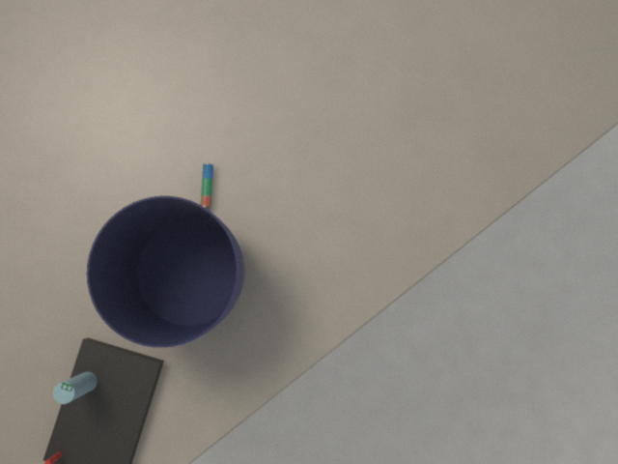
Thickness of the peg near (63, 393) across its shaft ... 1.9 cm
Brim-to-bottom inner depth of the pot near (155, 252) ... 10.1 cm
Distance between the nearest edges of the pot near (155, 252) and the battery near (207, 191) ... 1.2 cm
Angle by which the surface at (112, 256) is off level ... 87 deg
